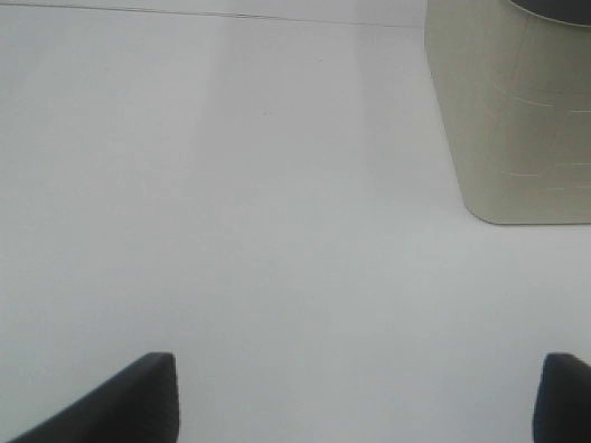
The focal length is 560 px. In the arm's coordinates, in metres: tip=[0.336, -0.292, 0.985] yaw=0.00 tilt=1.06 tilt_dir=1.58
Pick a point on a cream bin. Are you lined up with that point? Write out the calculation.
Cream bin: at (572, 123)
Going straight down, the gripper lands: below the picture
Gap right in the picture ≈ 0.155 m
Gap up in the picture ≈ 0.269 m
Picture right, in the arm's axes = (cos(yaw), sin(yaw)) = (cos(0.00), sin(0.00)) = (1.000, 0.000)
Picture up, in the arm's axes = (-sin(yaw), cos(yaw)) = (0.000, 1.000)
Move = gap right × picture right + gap up × picture up = 0.155 × (1.000, 0.000) + 0.269 × (0.000, 1.000) = (0.155, 0.269) m
Target = tip + move = (0.336, -0.292) + (0.155, 0.269) = (0.491, -0.023) m
Length of the move = √(0.155² + 0.269²) = 0.310 m
Lined up (within 0.02 m)? 0.310 ≥ 0.02, so no
